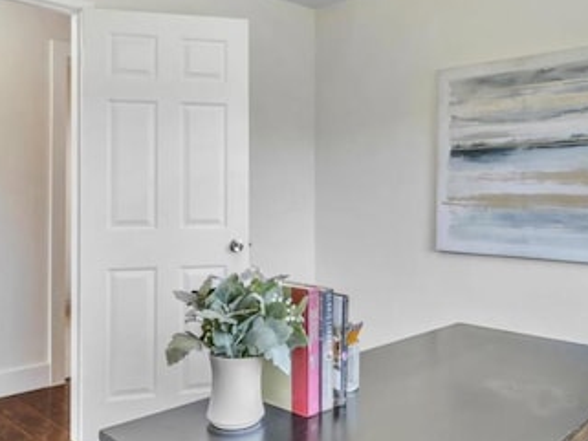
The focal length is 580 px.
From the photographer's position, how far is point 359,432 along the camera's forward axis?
113 cm

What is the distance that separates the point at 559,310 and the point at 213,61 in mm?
2064

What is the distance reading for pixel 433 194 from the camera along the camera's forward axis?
10.2 ft

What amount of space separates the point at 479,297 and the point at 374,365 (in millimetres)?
1583

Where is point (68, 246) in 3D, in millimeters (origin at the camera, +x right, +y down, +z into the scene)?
(-1406, 156, 3817)

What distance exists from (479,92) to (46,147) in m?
2.64

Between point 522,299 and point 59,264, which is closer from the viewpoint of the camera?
point 522,299

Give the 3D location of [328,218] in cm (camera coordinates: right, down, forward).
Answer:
(24, -1, 370)

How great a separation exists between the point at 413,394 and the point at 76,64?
87.8 inches

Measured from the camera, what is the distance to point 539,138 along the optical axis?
262 cm

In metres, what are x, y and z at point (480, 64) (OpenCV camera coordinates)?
(0.96, -0.80, 2.85)

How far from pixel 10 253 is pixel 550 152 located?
311cm

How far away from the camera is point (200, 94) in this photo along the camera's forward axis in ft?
9.52

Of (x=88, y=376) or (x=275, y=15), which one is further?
(x=275, y=15)

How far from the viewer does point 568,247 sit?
254 centimetres

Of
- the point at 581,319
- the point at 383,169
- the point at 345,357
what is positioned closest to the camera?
the point at 345,357

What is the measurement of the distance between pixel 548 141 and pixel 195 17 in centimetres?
182

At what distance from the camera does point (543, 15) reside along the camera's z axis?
263cm

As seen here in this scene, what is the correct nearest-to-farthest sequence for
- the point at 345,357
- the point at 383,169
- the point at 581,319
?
the point at 345,357 < the point at 581,319 < the point at 383,169

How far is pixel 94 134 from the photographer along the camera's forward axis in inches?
109

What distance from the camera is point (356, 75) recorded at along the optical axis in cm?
351

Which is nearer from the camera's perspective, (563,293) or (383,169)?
(563,293)

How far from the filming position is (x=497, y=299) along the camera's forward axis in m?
2.85
